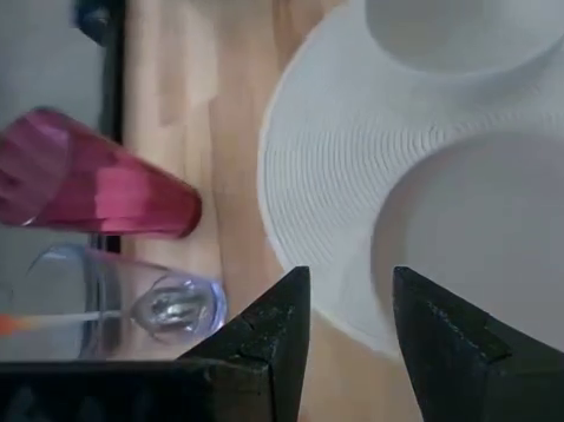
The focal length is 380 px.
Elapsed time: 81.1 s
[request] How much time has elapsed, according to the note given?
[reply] The elapsed time is 81.1 s.
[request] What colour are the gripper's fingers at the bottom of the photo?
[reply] Black
[request] Am I, at my fingertips, closer than 100 mm to the dish seen at x=526, y=236? Return a boolean.
[reply] false
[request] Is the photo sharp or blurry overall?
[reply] Somewhat blurry
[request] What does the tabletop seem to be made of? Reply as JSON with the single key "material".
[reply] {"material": "wood"}
